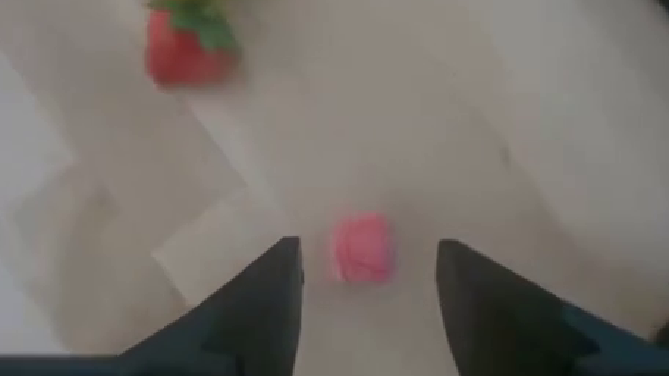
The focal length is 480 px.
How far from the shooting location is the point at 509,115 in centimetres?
20.3

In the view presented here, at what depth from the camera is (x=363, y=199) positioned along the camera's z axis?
0.197m

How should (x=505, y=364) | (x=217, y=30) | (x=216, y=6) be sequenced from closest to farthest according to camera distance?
(x=505, y=364) → (x=217, y=30) → (x=216, y=6)

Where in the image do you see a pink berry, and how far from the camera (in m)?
[361,247], 0.191 m

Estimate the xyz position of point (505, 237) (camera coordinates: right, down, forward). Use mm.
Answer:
(71, 20, 197)

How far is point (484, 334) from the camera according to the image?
84 mm

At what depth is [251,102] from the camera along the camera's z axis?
199 millimetres

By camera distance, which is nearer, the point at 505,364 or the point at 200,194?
the point at 505,364

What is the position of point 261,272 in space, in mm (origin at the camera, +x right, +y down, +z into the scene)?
(-13, 15, 86)

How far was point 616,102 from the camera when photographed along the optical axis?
20.5 cm

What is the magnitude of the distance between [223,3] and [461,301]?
0.537 feet

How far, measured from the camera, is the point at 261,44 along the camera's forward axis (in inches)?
7.95

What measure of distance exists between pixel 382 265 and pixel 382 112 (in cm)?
6.3

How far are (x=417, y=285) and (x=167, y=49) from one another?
13.3 centimetres

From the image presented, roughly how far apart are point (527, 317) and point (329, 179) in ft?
0.435

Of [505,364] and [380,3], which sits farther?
[380,3]

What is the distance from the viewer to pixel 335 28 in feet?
0.669

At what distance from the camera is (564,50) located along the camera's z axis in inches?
8.12
